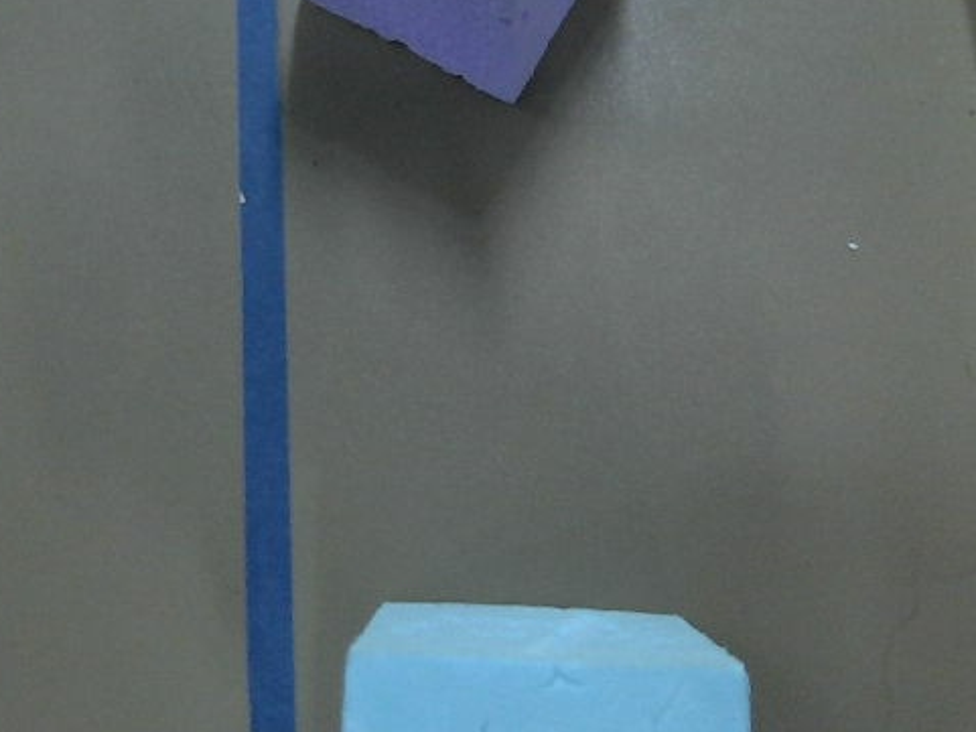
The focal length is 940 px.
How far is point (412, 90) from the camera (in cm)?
21.7
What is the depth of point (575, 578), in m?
0.20
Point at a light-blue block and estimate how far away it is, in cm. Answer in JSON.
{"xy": [494, 718], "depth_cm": 13.9}
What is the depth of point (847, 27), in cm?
21.6
